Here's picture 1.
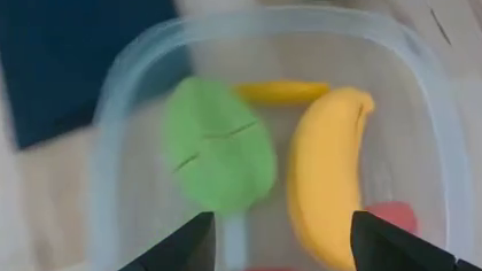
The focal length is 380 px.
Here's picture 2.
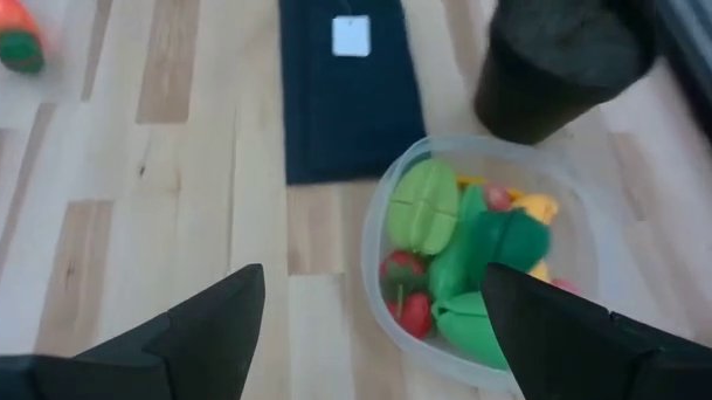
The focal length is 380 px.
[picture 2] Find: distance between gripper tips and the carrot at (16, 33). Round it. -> Around 41 cm
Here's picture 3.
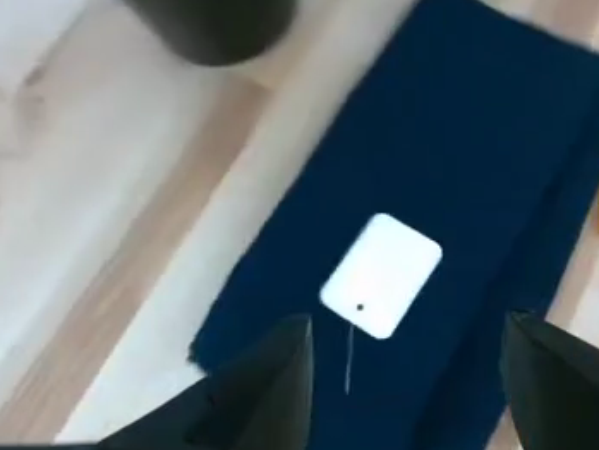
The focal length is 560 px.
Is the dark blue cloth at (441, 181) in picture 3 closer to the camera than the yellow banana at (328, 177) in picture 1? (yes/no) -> No
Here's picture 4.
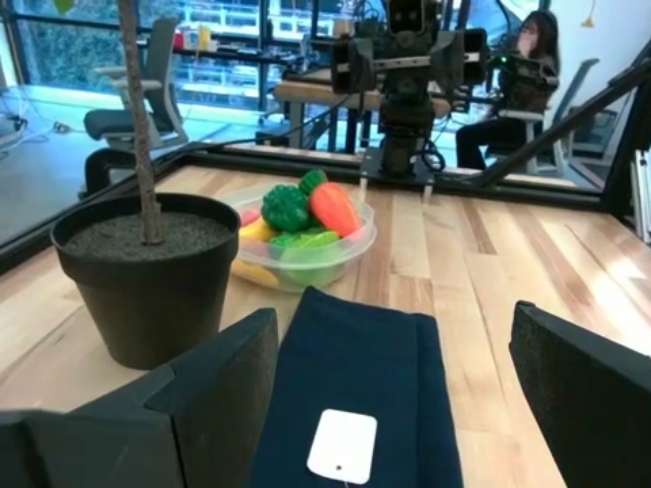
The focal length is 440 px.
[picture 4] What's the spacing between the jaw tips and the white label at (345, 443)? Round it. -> Around 18 cm
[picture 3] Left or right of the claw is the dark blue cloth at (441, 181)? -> Right
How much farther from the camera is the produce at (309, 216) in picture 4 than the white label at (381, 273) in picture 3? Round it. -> 21 cm
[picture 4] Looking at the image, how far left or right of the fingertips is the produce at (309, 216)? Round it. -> 5 cm to the left
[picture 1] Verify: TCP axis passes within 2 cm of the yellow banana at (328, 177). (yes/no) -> No
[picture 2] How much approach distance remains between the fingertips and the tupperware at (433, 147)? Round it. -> Around 20 cm
